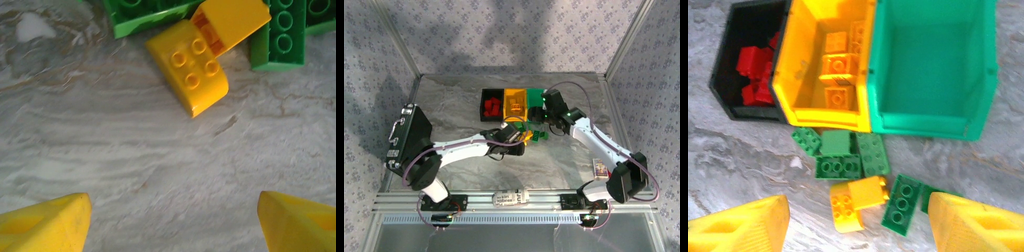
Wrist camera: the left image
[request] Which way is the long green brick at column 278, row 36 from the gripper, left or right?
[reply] right
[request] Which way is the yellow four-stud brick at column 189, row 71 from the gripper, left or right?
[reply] right
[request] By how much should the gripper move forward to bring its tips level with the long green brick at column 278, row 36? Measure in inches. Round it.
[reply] 3
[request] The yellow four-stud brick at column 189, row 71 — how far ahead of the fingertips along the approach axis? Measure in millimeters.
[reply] 67
